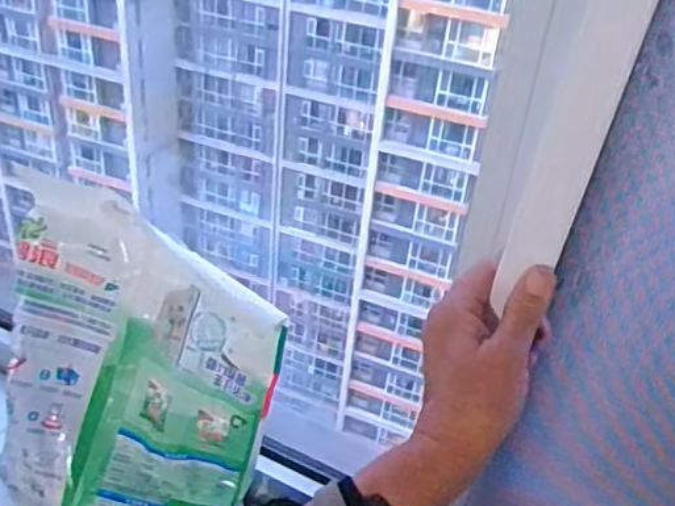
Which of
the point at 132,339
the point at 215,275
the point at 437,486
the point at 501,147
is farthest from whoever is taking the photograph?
the point at 132,339

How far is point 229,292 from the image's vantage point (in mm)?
662

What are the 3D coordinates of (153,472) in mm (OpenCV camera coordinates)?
(-188, 224, 744)

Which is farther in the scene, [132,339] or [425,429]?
[132,339]

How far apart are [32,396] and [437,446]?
0.461 m

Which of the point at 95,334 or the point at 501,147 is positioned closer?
the point at 501,147

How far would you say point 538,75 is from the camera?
0.470 meters

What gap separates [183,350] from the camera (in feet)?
2.291

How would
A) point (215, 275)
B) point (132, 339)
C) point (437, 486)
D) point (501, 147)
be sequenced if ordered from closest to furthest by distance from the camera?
point (437, 486) < point (501, 147) < point (215, 275) < point (132, 339)

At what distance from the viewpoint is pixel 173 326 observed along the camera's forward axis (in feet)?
2.307

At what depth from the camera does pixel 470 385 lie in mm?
413

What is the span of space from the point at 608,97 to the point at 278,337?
13.35 inches

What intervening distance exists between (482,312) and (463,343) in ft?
0.130

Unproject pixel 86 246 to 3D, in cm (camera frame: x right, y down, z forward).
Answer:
(-23.5, -0.5, 69.9)

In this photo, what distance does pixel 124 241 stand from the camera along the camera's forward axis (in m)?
0.698

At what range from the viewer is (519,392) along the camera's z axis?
1.381ft

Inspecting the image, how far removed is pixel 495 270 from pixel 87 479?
48.1cm

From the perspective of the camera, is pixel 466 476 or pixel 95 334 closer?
pixel 466 476

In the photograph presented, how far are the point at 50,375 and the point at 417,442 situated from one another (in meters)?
0.442

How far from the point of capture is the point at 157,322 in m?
0.707

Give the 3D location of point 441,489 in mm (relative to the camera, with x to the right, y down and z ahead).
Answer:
(58, 132, 409)

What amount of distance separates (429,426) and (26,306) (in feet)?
1.468

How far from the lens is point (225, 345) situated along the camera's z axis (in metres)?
0.684
